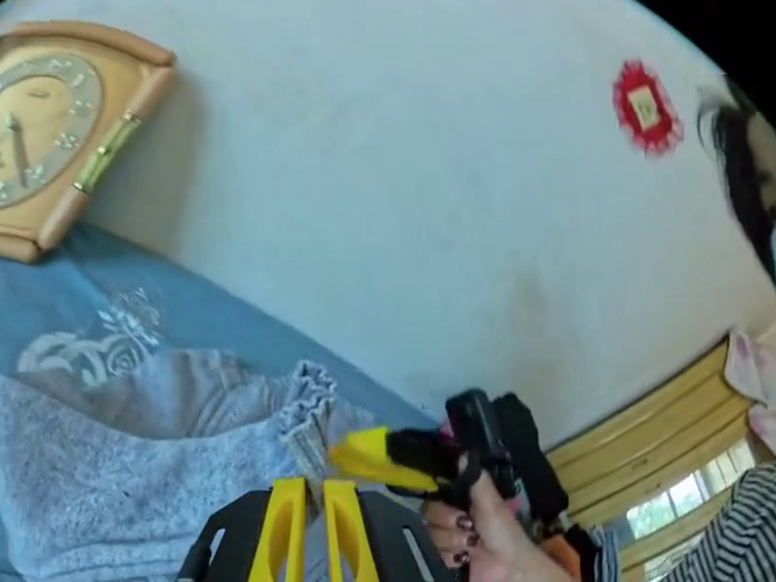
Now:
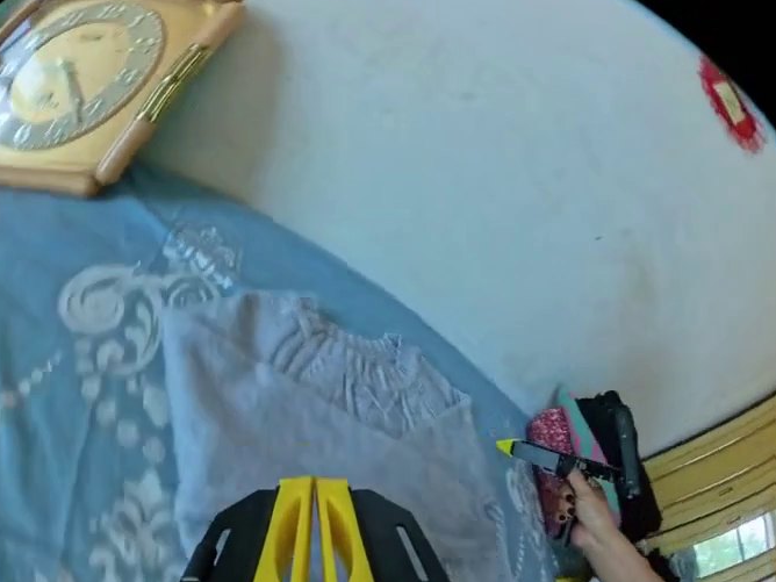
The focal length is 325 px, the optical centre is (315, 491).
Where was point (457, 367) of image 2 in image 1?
[364, 390]
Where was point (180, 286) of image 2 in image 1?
[115, 348]
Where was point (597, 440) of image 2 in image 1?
[500, 438]
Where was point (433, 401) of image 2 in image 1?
[339, 425]
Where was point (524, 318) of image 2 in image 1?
[424, 339]
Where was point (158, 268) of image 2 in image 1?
[96, 332]
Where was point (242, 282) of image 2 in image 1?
[166, 341]
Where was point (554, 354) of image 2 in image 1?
[456, 367]
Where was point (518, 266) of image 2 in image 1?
[415, 295]
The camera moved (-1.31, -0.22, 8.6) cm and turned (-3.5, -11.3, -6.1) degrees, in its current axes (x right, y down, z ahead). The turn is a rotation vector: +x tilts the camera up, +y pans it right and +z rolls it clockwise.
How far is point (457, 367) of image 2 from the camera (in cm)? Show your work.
In image 1: (364, 390)
Lens distortion: too large to triangulate
Depth by eye ≈ 71.9 cm
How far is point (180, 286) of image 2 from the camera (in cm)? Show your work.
In image 1: (115, 348)
Lens distortion: too large to triangulate
Depth by eye ≈ 32.7 cm
